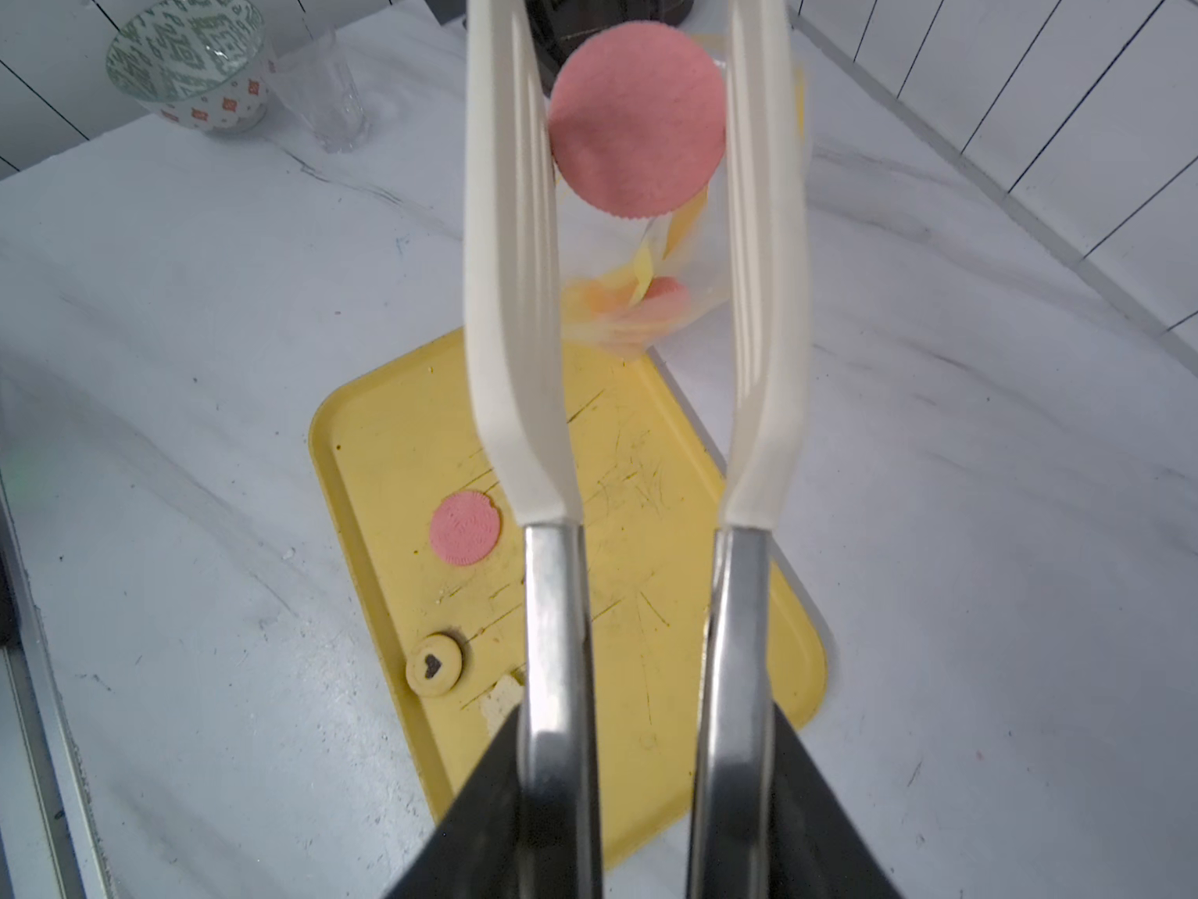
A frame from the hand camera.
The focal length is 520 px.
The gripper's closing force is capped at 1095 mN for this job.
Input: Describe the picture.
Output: A gripper with pale fingers holds a pink disc above a marble-look counter, with a yellow tray holding a few small items below and a bowl and clear cup in the background.
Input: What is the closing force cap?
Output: The closing force is capped at 1095 mN.
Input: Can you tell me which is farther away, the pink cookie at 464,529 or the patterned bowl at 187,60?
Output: patterned bowl
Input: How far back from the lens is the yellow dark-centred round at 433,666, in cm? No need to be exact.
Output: 29
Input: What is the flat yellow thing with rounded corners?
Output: It is a tray with a scratched surface.
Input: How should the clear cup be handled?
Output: Grip it gently and keep it upright so it doesn't crack or tip over.
